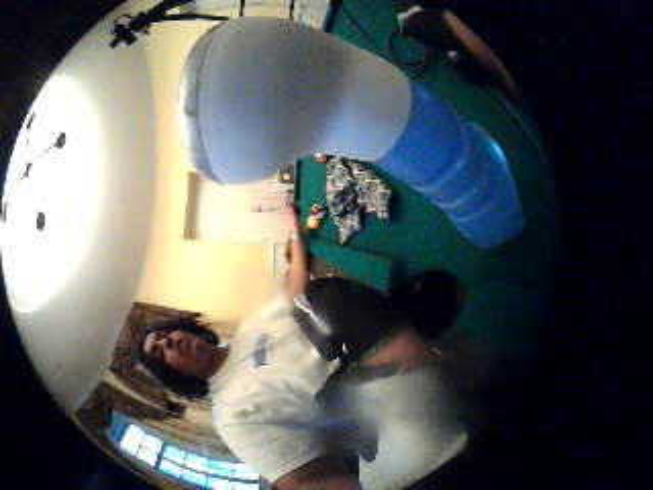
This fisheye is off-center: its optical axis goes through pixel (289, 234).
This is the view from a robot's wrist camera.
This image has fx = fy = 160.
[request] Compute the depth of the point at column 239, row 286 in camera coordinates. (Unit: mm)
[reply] 2815
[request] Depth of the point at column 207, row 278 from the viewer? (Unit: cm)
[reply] 274.2
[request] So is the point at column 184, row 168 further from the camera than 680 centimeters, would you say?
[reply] No.
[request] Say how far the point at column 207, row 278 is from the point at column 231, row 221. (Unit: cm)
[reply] 131.9
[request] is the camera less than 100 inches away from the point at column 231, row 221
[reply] No.
